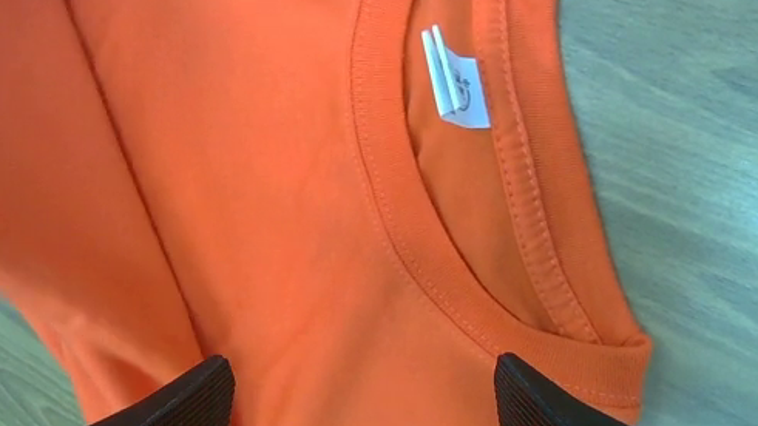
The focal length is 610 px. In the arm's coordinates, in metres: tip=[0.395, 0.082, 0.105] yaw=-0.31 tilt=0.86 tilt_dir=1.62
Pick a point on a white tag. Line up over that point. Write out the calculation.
White tag: at (460, 101)
Going straight down, the gripper lands at: (457, 321)
Error right in the image: about 0.008 m
Error up in the image: about 0.075 m
Image right, in the arm's axes = (cos(yaw), sin(yaw)) = (cos(-0.31), sin(-0.31)) = (0.952, -0.305)
Image up, in the arm's axes = (-sin(yaw), cos(yaw)) = (0.305, 0.952)
Move = error right * image right + error up * image up = 0.008 * (0.952, -0.305) + 0.075 * (0.305, 0.952) = (0.030, 0.069) m
Target = tip + move = (0.395, 0.082) + (0.030, 0.069) = (0.425, 0.151) m
Length of the move = sqrt(0.030^2 + 0.069^2) = 0.075 m
Lined up already (within 0.02 m)? 0.075 >= 0.02, so no
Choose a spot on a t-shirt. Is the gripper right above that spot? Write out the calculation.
T-shirt: at (165, 130)
Going straight down, the gripper lands at: (457, 321)
Error right in the image: about -0.134 m
Error up in the image: about 0.081 m
Image right, in the arm's axes = (cos(yaw), sin(yaw)) = (cos(-0.31), sin(-0.31)) = (0.952, -0.305)
Image up, in the arm's axes = (-sin(yaw), cos(yaw)) = (0.305, 0.952)
Move = error right * image right + error up * image up = -0.134 * (0.952, -0.305) + 0.081 * (0.305, 0.952) = (-0.103, 0.118) m
Target = tip + move = (0.395, 0.082) + (-0.103, 0.118) = (0.292, 0.200) m
Length of the move = sqrt((-0.103)^2 + 0.118^2) = 0.157 m
Lined up (within 0.02 m)? 0.157 >= 0.02, so no
